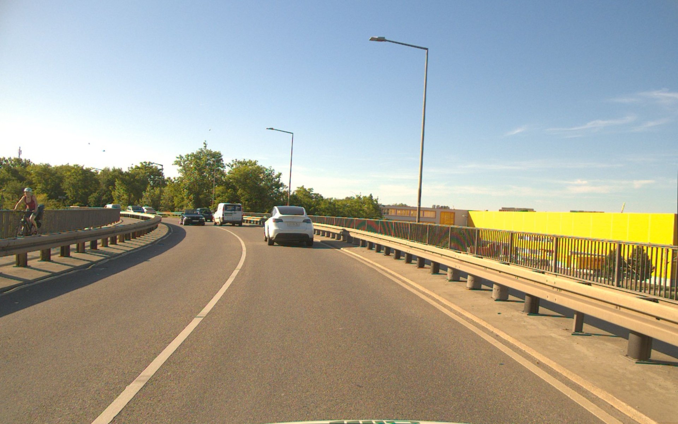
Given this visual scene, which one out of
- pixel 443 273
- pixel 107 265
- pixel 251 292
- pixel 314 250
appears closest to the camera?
pixel 251 292

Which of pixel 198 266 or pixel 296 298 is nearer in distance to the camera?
pixel 296 298

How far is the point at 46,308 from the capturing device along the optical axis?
8.63 metres

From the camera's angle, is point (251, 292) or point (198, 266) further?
point (198, 266)

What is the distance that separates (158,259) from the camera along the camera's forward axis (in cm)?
1658

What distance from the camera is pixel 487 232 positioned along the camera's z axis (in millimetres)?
17756

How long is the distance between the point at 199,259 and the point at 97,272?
3.76 m

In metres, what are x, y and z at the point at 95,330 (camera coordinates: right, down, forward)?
(-3.14, 1.46, 7.18)

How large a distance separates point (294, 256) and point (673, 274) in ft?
38.0

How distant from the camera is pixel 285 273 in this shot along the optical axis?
1365cm

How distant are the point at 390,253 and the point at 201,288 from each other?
910 cm

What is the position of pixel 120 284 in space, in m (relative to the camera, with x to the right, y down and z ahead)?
(-4.45, 1.44, 11.34)

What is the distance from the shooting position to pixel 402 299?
9988mm

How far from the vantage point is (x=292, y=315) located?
8.32 metres

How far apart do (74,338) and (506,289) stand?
6.56 m

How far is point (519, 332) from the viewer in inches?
277

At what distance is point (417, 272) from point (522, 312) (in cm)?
535

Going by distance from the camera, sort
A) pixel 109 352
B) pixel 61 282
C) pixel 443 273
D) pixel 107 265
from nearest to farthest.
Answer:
pixel 109 352, pixel 61 282, pixel 443 273, pixel 107 265

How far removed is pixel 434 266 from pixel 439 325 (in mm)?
5911

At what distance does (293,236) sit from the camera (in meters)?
23.0

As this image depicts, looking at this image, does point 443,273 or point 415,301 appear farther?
point 443,273

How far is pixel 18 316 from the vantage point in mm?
7977

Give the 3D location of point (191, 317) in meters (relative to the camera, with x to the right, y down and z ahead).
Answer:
(-2.14, 1.45, 7.96)
